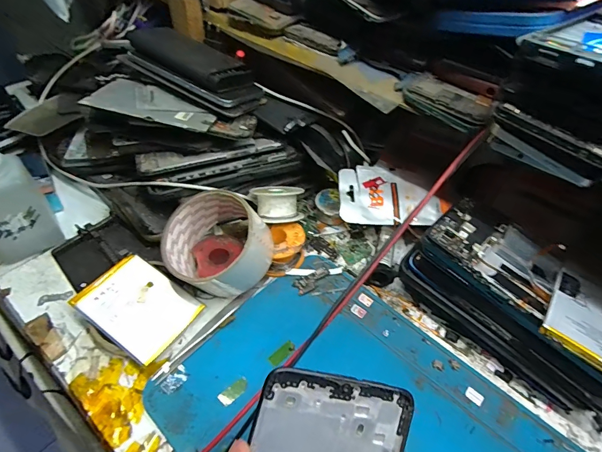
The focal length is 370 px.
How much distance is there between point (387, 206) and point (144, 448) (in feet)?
0.928

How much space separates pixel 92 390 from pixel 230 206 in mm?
180

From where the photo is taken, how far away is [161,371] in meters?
0.282

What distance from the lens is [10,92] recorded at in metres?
0.533

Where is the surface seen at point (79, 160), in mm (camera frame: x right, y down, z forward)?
(-246, -73, 414)

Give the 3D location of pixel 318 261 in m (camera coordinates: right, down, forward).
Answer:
(0.018, 0.036, 0.366)

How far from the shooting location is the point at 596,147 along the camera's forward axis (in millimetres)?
206

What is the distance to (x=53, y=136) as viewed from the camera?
0.434 m

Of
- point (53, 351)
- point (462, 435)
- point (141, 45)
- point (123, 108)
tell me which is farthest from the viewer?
point (141, 45)

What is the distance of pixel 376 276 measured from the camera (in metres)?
0.343

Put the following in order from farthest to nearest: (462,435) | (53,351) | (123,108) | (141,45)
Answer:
(141,45)
(123,108)
(53,351)
(462,435)

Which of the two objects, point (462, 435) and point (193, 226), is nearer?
point (462, 435)

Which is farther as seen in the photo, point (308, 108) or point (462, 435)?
point (308, 108)

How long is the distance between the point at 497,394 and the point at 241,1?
456 millimetres

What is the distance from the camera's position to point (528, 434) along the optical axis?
26.6 centimetres

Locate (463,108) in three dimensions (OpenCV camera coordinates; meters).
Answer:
(0.127, -0.091, 0.283)

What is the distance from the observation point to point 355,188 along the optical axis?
0.384 meters

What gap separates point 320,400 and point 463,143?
346 millimetres

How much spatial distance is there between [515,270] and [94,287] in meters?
0.336

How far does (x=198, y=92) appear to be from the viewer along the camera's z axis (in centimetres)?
37.1

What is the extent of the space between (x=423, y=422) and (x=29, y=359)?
14.58 inches

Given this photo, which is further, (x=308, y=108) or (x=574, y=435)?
(x=308, y=108)

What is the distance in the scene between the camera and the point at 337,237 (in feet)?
1.280
